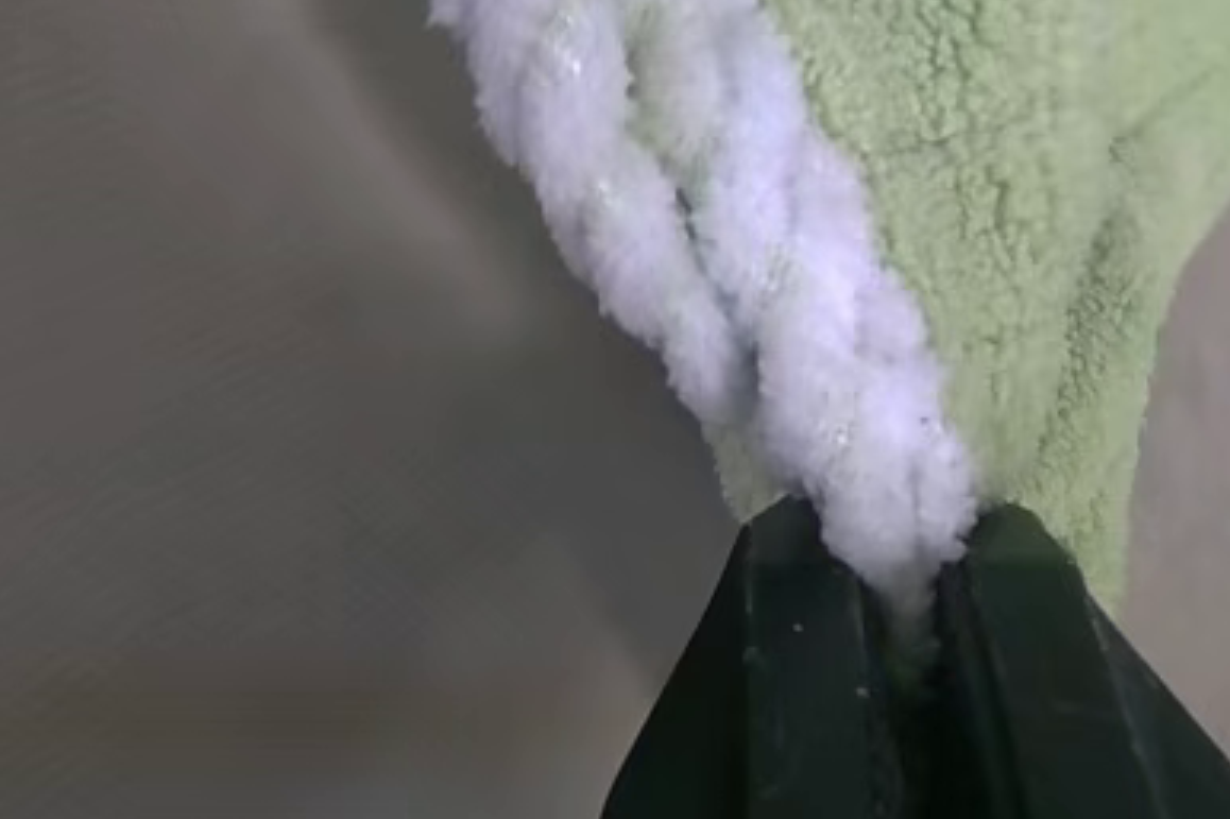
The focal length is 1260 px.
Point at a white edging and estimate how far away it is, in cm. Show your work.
Pixel: (683, 250)
Edges: (506, 158), (796, 69)
Size in the image = √((796 - 506)² + (158 - 69)²) = 303 px
Physical size ≈ 2.0 cm
Distance from the camera = focal length · physical size / size in the image = 1260 · 2.0 / 303 = 8.3 cm
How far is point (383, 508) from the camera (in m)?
0.09
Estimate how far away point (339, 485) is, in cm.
9.0
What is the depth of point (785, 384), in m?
0.08
